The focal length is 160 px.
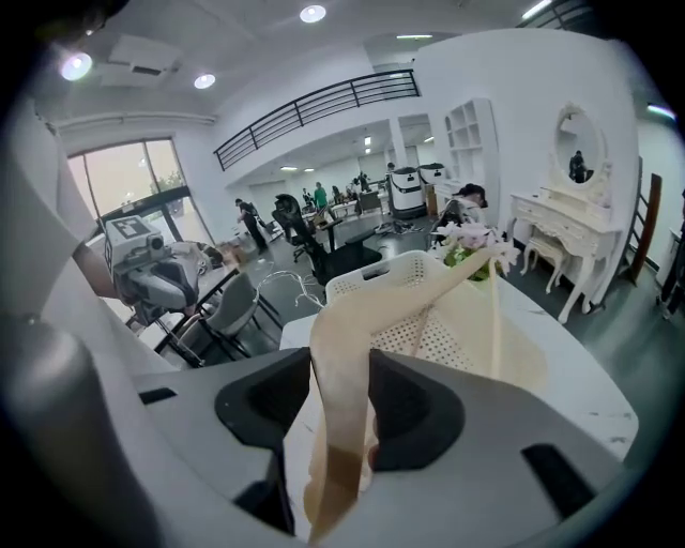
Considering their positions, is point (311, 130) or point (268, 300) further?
point (311, 130)

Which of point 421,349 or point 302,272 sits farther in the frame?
point 302,272

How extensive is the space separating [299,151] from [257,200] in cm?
229.6

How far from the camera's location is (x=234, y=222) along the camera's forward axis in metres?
4.543

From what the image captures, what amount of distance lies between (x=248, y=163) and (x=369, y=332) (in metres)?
5.697

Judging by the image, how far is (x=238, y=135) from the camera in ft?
11.133

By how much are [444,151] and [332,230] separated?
9.726 feet

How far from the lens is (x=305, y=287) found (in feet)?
7.116

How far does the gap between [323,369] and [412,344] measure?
0.305m

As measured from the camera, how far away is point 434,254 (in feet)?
1.198

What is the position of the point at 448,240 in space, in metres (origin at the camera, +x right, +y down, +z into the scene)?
(0.264, -0.076, 0.349)

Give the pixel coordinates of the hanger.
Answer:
(340,376)

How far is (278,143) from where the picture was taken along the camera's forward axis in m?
3.582

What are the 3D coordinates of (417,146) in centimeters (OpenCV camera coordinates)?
(233.5, -381.3, 389.6)

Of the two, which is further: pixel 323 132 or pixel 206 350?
pixel 323 132

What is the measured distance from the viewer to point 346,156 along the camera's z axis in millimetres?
4764

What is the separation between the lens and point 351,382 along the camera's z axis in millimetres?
96

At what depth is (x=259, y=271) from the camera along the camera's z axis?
10.637ft
